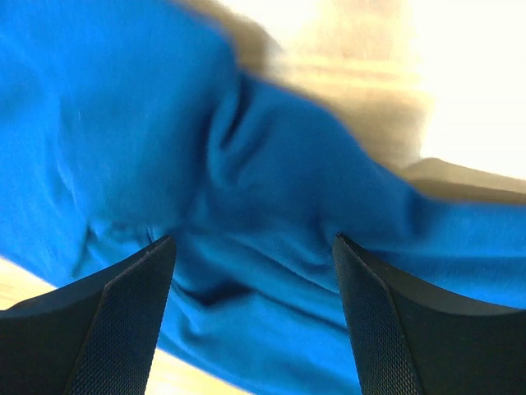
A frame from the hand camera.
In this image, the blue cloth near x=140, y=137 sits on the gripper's left.
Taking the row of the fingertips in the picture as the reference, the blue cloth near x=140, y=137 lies above it.
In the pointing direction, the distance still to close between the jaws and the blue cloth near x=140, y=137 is 0.9 in.
